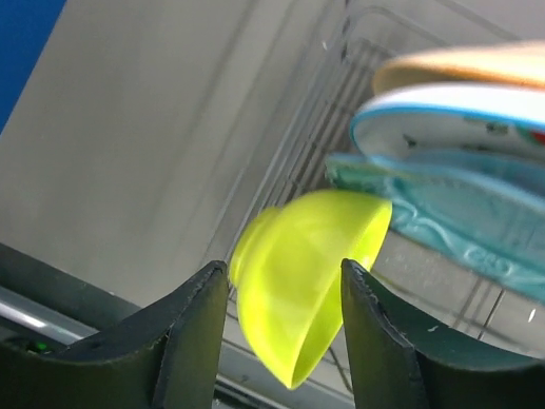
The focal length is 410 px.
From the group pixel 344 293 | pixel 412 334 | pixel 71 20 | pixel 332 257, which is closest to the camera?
pixel 412 334

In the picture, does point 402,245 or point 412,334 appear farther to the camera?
point 402,245

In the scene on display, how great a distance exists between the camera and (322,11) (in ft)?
0.95

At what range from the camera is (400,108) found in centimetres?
15.3

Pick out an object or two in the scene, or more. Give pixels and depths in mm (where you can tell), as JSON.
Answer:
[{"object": "teal scalloped plate", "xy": [486, 217]}, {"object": "yellow-green bowl", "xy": [306, 275], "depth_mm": 181}, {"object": "white plate", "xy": [486, 117], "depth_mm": 131}, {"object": "peach plate", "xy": [506, 63], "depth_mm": 143}]

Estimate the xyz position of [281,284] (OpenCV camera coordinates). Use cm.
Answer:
(0.4, 3.6, 18.5)

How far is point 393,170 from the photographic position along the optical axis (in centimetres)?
18.3

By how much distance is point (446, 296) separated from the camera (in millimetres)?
300

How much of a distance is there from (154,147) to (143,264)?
3.32 inches

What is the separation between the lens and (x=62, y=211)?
0.972ft

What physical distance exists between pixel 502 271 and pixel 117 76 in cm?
29.2

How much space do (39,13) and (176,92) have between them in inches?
3.82

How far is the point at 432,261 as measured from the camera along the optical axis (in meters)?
0.30

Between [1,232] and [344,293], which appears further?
[1,232]

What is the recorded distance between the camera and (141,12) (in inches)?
11.43

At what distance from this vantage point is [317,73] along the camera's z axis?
29.3 cm

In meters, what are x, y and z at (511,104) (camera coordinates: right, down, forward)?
(0.075, -0.031, 0.127)

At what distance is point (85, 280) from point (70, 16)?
7.34 inches
